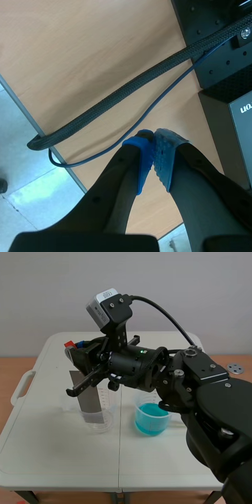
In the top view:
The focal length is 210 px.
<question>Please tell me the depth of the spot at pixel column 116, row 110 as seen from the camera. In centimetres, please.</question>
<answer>30.4 centimeters.</answer>
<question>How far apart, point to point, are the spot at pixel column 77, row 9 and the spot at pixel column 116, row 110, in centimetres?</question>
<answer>13.7 centimeters.</answer>
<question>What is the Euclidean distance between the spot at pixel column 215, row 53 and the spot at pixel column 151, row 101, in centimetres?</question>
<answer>11.7 centimeters.</answer>
